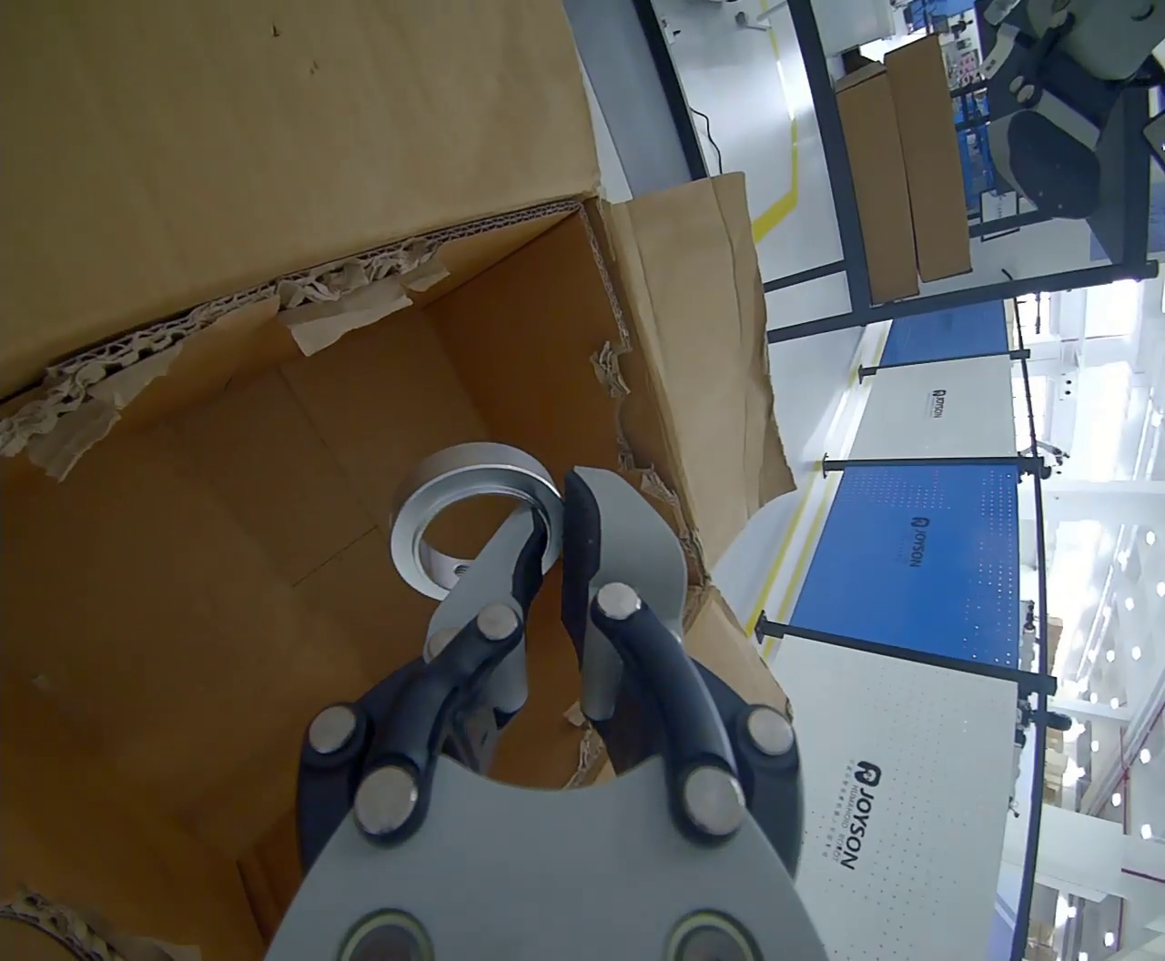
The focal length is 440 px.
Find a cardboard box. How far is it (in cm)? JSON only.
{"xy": [916, 71], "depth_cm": 48.5}
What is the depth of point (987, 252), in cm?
261.2
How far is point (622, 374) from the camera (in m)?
0.243
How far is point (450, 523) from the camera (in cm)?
32.0
